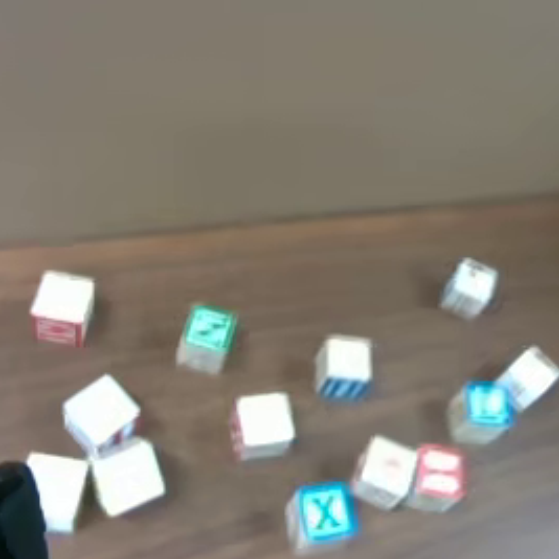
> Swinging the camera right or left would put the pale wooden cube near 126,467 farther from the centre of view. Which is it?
Right.
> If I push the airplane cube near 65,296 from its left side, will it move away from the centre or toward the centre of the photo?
Toward the centre.
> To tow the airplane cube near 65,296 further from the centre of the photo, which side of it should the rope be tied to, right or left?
Left.
